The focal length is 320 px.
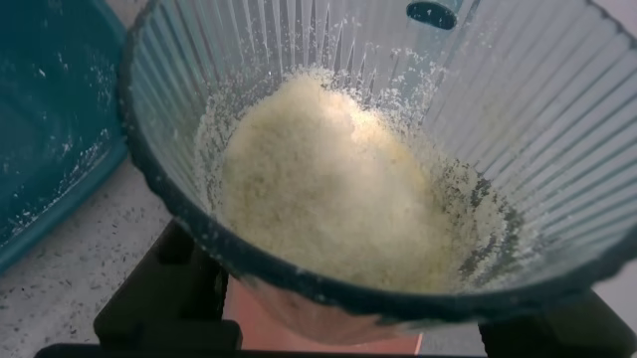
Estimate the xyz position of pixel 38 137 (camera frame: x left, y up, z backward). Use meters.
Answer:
(0.153, 0.025, -0.176)

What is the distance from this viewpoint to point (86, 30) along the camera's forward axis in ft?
0.554

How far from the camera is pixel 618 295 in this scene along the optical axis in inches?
15.06

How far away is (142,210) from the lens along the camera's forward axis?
7.86 inches

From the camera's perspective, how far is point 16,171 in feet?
0.559

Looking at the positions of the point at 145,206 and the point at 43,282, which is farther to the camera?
the point at 145,206

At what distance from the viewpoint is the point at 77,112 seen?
0.584 feet

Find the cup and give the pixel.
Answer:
(537, 129)

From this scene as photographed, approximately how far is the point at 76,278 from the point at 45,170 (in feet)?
0.201

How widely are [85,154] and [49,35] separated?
6.5 centimetres

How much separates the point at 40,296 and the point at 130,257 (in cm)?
4.3

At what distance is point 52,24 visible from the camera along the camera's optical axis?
0.169 m

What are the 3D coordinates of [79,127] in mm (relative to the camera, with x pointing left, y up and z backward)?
(133, 31, -179)

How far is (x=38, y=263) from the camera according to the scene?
165 millimetres

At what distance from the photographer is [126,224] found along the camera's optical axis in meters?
0.193

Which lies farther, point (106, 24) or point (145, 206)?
point (145, 206)

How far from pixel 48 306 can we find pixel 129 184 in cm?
7.5

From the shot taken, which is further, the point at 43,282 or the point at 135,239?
the point at 135,239
